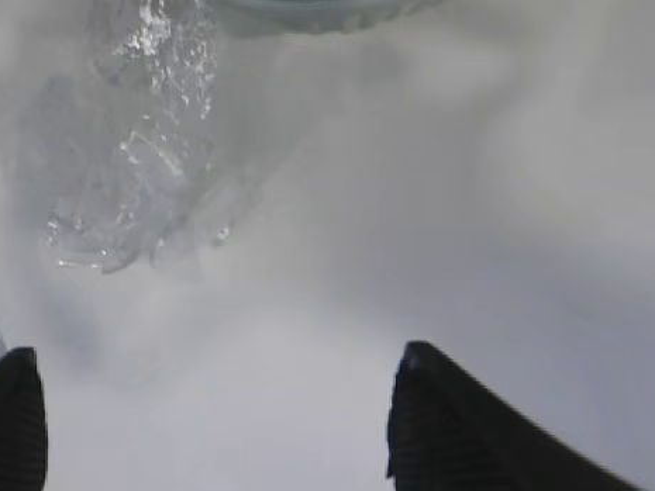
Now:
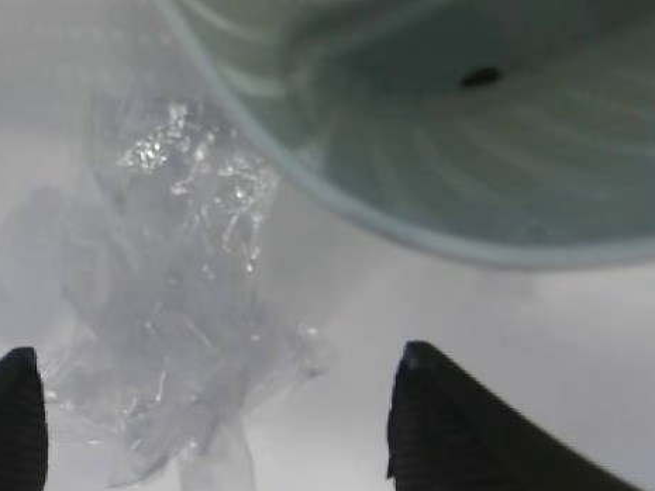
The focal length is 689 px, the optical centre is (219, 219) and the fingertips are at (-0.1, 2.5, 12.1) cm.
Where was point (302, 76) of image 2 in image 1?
out of view
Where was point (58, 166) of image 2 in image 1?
[68, 58]
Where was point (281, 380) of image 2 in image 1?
[227, 194]
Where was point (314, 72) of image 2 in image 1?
out of view
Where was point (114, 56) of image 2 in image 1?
out of view
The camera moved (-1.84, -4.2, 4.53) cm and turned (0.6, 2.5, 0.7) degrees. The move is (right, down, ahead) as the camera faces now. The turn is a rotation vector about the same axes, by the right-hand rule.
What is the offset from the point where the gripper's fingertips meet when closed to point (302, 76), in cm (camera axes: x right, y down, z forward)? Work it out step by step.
Match in image 1: out of view, so can't triangulate
Estimated depth ≈ 14.3 cm
Right of the camera = (x - centre x) · depth / focal length = (302 - 219) · 14.3 / 689 = 1.7 cm
Down from the camera = (y - centre y) · depth / focal length = (76 - 219) · 14.3 / 689 = -3.0 cm
From the fingertips = (right, down, depth) - fingertips = (1.7, -3.0, 14.3) - (-0.1, 2.5, 12.1) = (1.8, -5.5, 2.2) cm
Would the fingertips close on that exact spot? no
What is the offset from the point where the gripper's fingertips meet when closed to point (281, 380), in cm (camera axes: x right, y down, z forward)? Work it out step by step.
Match in image 1: (227, 194)
Lens distortion: small
With the camera's turn undone = (227, 194) rotated by (-0.6, -2.5, -0.7) degrees = (197, 201)
Disparity in y = 201 - 380 = -179 px
Pixels from centre = 201 - 219 = -18 px
Depth = (focal length · move down - pixels from centre · move ahead) / disparity = (689 · (-4.2) - (-18) · 4.53) / (-179) = (-2893.8 - (-81.54)) / (-179) = -2812.26 / (-179) = 15.7 cm
Right of the camera = (x - centre x) · depth / focal length = (281 - 219) · 15.7 / 689 = 1.4 cm
Down from the camera = (y - centre y) · depth / focal length = (380 - 219) · 15.7 / 689 = 3.7 cm
From the fingertips = (right, down, depth) - fingertips = (1.4, 3.7, 15.7) - (-0.1, 2.5, 12.1) = (1.5, 1.2, 3.6) cm
Would the fingertips close on that exact spot? no
